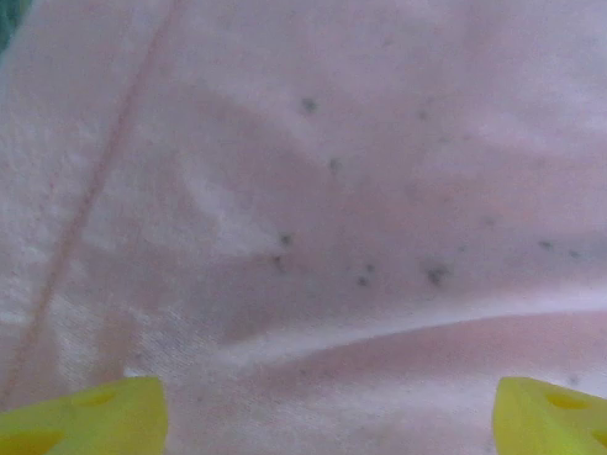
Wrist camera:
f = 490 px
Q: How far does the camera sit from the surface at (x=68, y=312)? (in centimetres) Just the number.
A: 10.1
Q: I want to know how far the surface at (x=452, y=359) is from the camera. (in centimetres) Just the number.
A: 11.6
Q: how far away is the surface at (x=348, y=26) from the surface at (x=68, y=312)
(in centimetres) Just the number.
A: 8.5
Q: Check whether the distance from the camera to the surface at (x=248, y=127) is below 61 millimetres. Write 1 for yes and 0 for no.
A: 0
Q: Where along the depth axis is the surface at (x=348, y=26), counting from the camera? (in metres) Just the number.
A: 0.104
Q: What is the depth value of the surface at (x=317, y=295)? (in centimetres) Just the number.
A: 10.9
